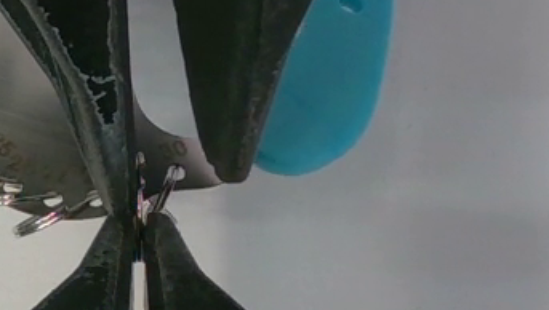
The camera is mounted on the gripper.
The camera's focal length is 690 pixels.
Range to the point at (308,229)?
25.8 centimeters
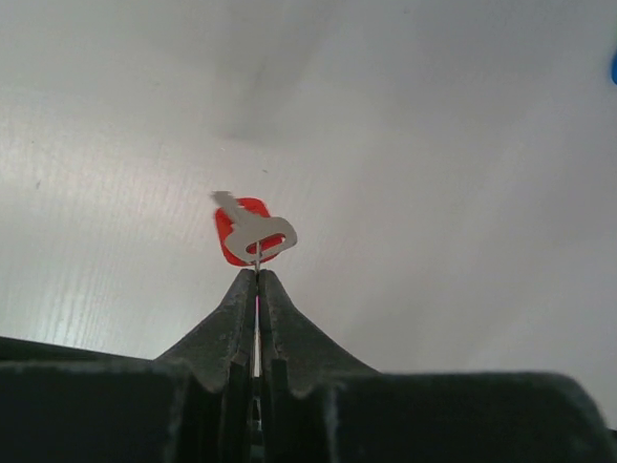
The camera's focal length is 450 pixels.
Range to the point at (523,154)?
25.4 centimeters
